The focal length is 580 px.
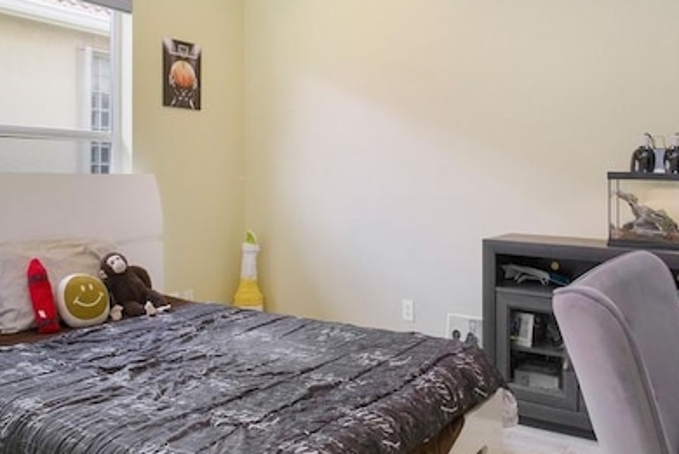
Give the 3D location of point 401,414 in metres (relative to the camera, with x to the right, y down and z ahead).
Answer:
(0.19, 0.56, 1.80)

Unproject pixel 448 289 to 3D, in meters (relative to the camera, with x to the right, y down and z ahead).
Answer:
(0.66, 0.37, 3.53)

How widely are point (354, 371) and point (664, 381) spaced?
3.69 ft

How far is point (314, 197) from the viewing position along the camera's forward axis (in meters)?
4.06

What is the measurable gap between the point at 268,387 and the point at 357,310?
2.02 m

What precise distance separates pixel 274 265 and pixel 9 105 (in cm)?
198

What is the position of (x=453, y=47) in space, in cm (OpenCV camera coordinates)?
(69, -108, 340)

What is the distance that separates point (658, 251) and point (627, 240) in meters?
0.22

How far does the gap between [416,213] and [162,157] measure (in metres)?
1.68

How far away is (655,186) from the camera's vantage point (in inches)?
107

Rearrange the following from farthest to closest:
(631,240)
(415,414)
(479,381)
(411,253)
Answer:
(411,253), (631,240), (479,381), (415,414)

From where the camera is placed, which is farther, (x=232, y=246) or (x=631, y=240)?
(x=232, y=246)

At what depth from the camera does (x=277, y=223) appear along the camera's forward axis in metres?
4.26

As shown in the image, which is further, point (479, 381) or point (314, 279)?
point (314, 279)

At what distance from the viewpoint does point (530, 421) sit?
2.91 metres

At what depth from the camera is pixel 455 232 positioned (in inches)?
137

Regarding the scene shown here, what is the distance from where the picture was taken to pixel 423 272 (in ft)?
11.9

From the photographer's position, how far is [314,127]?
401cm

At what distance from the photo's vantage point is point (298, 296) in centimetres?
421

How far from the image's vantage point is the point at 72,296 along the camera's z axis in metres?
2.73

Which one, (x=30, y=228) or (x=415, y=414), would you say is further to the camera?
(x=30, y=228)

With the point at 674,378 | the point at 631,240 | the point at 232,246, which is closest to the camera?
the point at 674,378

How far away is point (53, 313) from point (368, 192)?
6.38 feet
